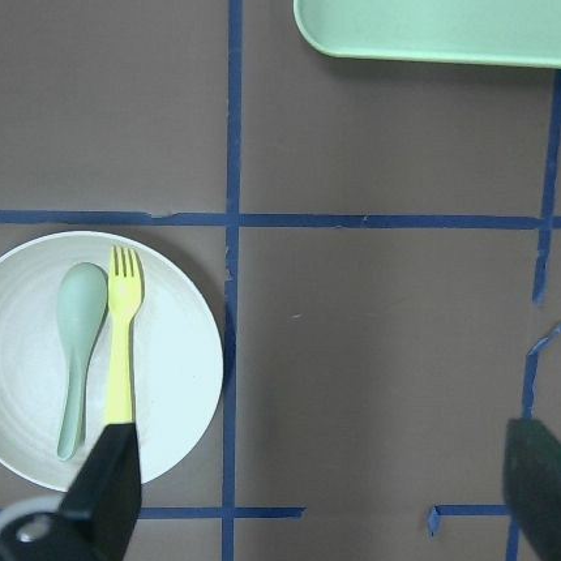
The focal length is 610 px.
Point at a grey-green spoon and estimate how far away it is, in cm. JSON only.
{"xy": [81, 295], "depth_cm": 44.1}
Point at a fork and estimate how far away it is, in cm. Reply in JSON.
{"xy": [125, 286], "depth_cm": 44.2}
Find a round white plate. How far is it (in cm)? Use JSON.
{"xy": [7, 354], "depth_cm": 45.7}
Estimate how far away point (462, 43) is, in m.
0.43
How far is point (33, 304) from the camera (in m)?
0.45
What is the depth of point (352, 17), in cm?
42.8
